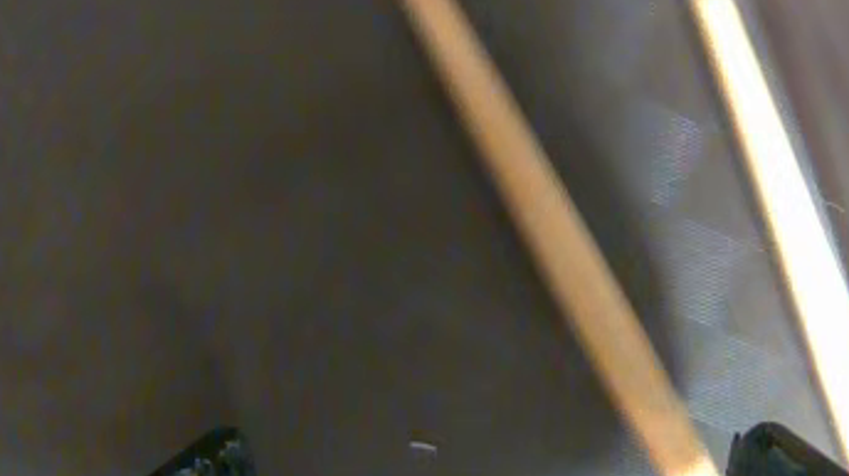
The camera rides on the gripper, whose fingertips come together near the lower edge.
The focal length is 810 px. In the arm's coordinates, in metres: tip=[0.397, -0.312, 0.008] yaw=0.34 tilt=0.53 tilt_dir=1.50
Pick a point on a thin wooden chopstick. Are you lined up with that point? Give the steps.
Thin wooden chopstick: pixel (586, 292)
Spot straight below the gripper: (471, 440)
Gap right in the image ≈ 0.015 m
Gap up in the image ≈ 0.019 m
Image right, in the arm's axes = (cos(yaw), sin(yaw)) = (cos(0.34), sin(0.34)) = (0.943, 0.333)
Image up, in the arm's axes = (-sin(yaw), cos(yaw)) = (-0.333, 0.943)
Move = gap right × image right + gap up × image up = 0.015 × (0.943, 0.333) + 0.019 × (-0.333, 0.943) = (0.008, 0.023) m
Target = tip + move = (0.397, -0.312) + (0.008, 0.023) = (0.405, -0.289) m
Distance to move = √(0.008² + 0.023²) = 0.024 m
Lined up (within 0.02 m)? 0.024 ≥ 0.02, so no
